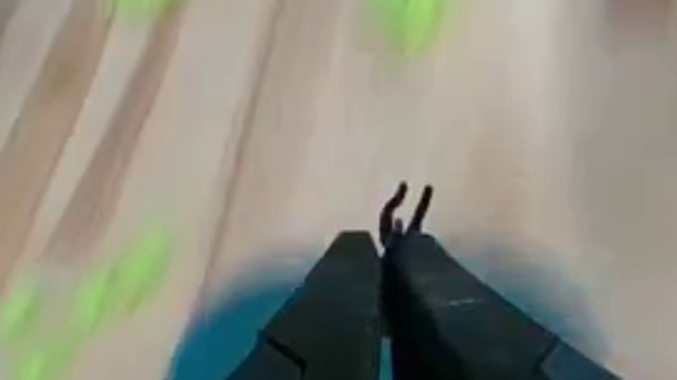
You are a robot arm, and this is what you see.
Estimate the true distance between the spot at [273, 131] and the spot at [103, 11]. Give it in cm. My estimate is 15.6 cm.
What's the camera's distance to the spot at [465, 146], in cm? The camera is 28.2 cm from the spot at [465, 146].
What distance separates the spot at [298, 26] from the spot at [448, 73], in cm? Somewhere around 8.1 cm.
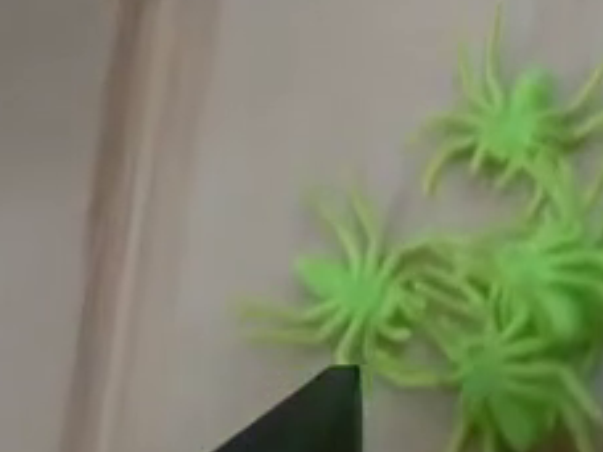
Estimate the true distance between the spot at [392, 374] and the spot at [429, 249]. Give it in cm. My estimate is 1.9 cm.
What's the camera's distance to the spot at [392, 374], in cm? The camera is 11.8 cm from the spot at [392, 374].
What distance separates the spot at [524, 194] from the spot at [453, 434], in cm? Somewhere around 3.6 cm.
